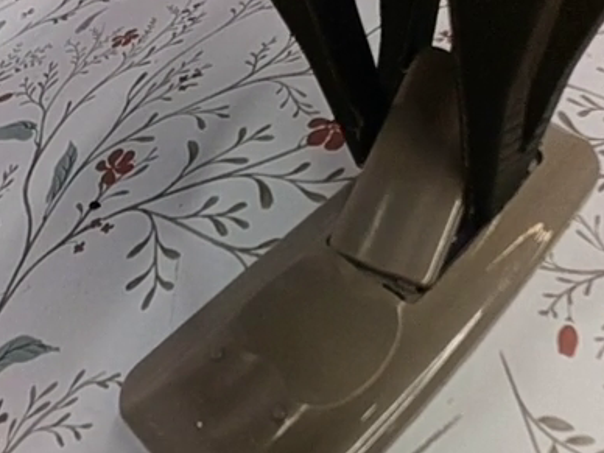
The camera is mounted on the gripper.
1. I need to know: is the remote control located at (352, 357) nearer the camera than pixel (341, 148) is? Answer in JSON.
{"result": true}
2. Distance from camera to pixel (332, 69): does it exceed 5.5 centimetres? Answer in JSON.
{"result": true}
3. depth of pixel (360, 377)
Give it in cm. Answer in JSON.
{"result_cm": 9.2}
